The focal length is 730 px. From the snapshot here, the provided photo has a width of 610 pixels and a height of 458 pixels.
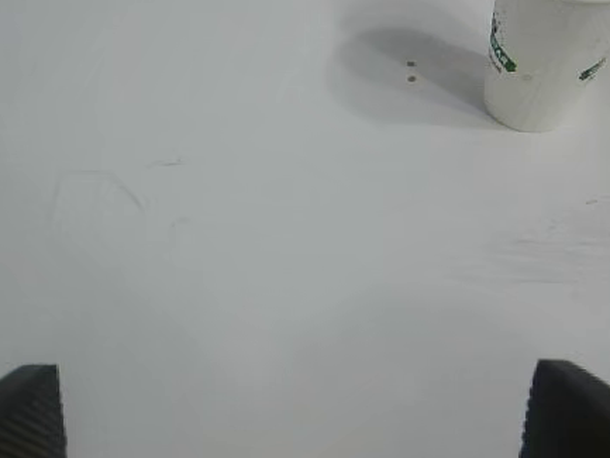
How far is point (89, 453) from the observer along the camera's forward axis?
1.146 feet

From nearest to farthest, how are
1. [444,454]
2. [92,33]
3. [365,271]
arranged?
[444,454], [365,271], [92,33]

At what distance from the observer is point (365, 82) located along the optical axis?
0.490m

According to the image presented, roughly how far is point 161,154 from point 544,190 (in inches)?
9.25

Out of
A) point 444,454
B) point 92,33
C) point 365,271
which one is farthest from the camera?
point 92,33

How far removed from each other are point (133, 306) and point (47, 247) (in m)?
0.069

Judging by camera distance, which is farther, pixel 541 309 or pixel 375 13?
pixel 375 13

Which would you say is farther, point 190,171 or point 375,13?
point 375,13

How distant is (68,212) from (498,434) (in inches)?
10.73

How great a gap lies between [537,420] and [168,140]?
38.0cm

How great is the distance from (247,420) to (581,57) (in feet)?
0.861

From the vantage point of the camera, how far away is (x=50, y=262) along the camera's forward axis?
0.415m

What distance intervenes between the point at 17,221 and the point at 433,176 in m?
0.250

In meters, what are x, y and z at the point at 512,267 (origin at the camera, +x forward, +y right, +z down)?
(0.400, 0.114, 0.021)

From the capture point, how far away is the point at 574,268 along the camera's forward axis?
1.306 feet

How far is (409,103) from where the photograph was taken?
1.565 feet

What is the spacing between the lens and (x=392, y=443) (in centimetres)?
34.7

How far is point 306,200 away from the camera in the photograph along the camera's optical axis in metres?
0.433

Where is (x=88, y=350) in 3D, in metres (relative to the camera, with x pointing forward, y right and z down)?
(0.381, -0.114, 0.064)

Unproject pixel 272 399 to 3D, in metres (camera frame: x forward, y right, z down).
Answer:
(0.362, -0.016, 0.085)

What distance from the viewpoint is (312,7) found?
53.7 centimetres

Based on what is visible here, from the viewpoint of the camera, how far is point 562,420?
0.109m
